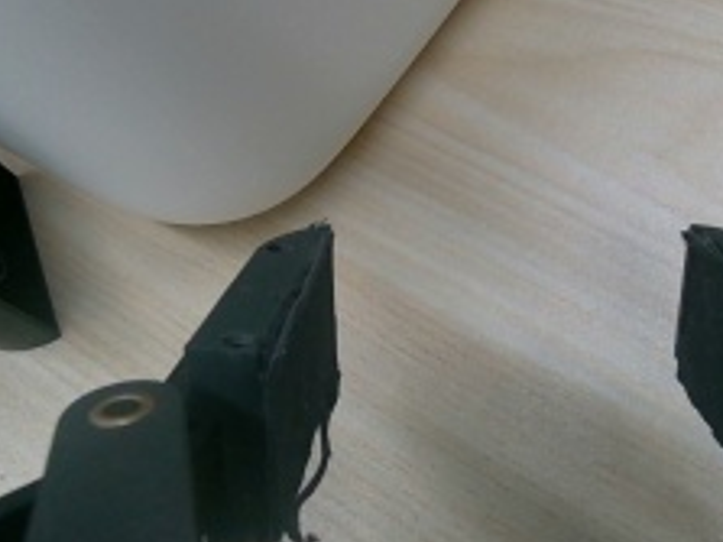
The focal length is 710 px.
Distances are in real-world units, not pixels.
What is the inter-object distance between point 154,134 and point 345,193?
4.5 cm

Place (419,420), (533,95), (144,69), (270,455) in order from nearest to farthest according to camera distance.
(270,455), (144,69), (419,420), (533,95)

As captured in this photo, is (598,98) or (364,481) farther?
(598,98)

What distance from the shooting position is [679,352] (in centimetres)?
9.6

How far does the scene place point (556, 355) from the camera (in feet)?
0.417

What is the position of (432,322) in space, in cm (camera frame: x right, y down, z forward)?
(1.4, 1.0, 13.6)

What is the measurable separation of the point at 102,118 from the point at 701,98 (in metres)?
0.117

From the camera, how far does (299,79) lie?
0.408 feet

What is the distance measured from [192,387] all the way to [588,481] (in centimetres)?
7.6

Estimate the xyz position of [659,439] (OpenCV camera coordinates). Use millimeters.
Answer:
(51, 29, 117)

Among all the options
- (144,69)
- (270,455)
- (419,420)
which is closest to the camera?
(270,455)

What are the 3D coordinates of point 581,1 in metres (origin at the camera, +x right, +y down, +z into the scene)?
(0.053, -0.064, 0.160)

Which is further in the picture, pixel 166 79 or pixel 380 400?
pixel 380 400

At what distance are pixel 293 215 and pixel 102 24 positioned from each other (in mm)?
62

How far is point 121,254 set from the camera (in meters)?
0.160

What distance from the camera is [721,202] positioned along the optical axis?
0.131 m

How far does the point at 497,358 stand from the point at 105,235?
3.59 inches

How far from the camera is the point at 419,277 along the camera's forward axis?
0.140 m

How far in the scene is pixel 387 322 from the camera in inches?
5.43

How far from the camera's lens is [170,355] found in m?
0.146

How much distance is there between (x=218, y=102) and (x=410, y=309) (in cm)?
5.2

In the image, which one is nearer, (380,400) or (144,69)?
(144,69)

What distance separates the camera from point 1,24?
100 millimetres
